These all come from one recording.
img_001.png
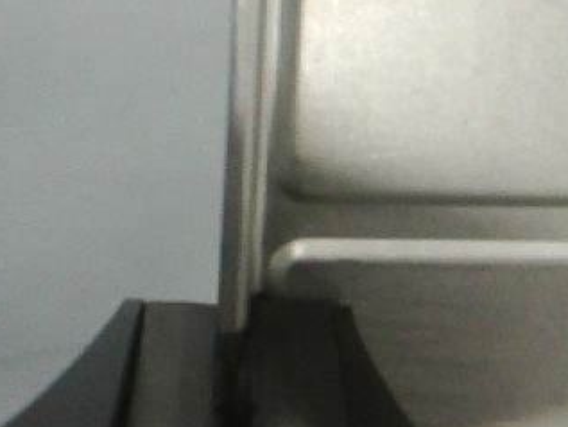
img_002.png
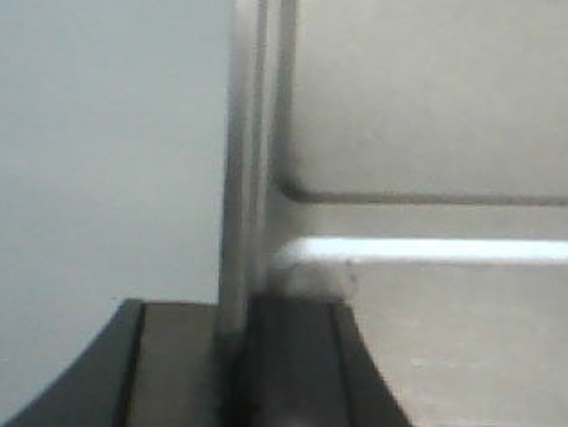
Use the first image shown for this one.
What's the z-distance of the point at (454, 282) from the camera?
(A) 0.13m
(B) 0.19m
A
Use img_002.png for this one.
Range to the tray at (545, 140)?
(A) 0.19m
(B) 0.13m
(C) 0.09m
B
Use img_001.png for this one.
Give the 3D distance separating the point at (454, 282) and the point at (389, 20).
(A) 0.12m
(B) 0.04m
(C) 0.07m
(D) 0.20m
B
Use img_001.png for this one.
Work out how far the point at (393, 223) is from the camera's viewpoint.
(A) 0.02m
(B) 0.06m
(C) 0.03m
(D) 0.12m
D
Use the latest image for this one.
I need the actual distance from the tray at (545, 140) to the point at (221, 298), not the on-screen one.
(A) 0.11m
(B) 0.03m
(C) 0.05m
C
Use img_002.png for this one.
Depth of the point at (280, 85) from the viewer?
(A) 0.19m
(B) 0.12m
B
